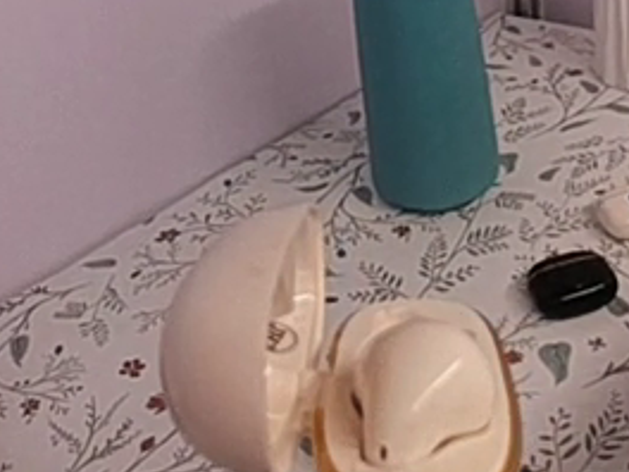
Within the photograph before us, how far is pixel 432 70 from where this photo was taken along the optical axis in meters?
0.528

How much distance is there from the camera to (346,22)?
0.745 m

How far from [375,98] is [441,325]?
1.589 ft

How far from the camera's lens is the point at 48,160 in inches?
22.82

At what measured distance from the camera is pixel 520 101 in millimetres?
710

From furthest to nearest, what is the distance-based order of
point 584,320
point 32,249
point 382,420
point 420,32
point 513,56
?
point 513,56 → point 32,249 → point 420,32 → point 584,320 → point 382,420

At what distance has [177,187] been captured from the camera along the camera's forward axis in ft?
2.202

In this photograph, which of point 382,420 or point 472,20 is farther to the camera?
point 472,20

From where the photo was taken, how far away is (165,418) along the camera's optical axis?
0.467 metres

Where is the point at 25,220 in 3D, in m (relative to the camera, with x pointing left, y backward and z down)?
(0.215, -0.582, -0.007)

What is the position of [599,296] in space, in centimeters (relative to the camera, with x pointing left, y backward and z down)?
(-16.9, -46.7, 3.9)

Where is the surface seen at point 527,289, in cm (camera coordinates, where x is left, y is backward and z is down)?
(-12.9, -48.6, 3.4)

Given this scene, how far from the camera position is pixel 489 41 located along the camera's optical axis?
0.829 m

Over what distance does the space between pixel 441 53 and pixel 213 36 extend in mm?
212

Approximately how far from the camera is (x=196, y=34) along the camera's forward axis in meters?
0.634

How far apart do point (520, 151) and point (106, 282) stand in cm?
34.1

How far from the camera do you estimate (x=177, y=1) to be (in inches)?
24.07

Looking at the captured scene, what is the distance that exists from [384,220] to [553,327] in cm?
16.9

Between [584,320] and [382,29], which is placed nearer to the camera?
[584,320]

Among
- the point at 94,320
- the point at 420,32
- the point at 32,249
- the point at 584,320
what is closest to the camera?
the point at 584,320

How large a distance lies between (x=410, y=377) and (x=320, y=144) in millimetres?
634

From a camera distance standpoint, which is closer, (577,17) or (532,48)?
(532,48)

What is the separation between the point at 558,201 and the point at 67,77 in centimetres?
36.9
